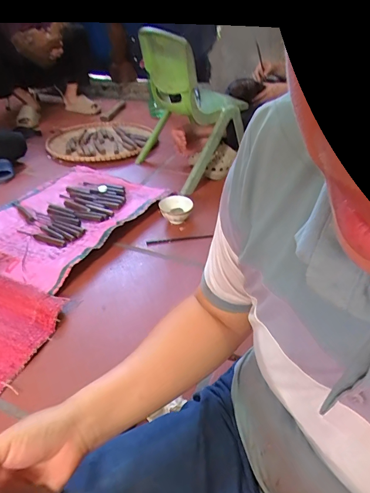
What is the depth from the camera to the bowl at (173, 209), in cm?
114.4
